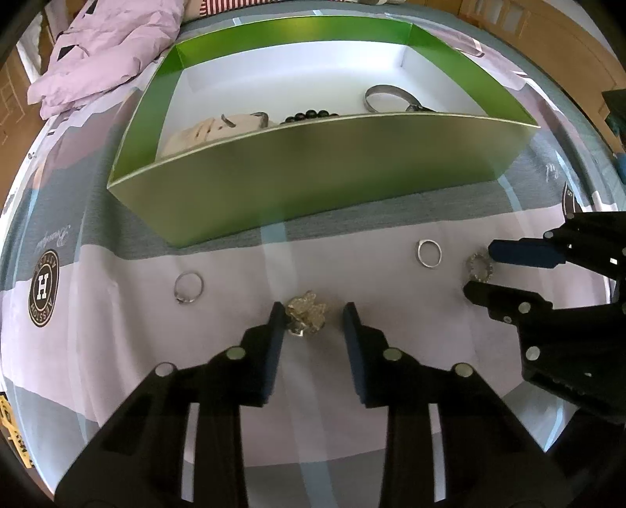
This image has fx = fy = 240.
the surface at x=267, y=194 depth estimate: 4.6 inches
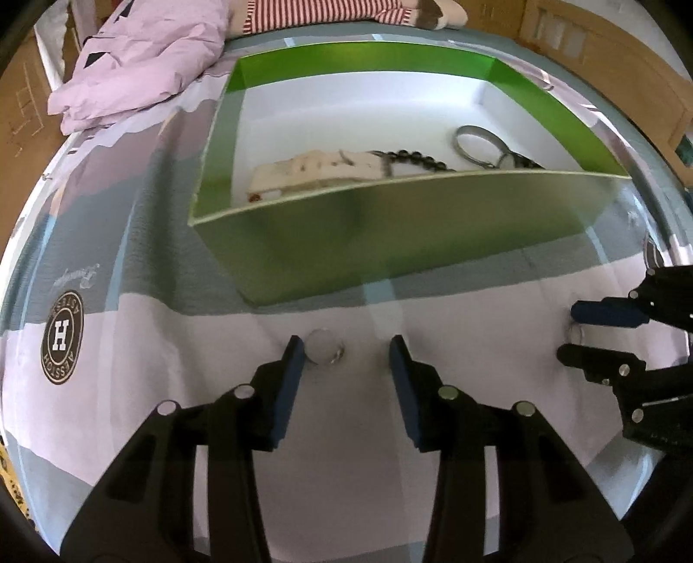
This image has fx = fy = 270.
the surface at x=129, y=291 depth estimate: 4.4 inches
